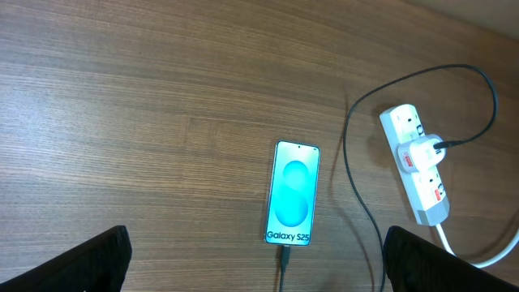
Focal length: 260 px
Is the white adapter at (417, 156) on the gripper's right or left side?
right

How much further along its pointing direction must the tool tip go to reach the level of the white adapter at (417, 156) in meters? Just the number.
0.283

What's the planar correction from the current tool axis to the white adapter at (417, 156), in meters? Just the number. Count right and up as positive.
0.241, -0.118

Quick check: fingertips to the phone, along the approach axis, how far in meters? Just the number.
0.228

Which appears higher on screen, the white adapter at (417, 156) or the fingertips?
the white adapter at (417, 156)

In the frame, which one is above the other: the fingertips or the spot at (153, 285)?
the fingertips

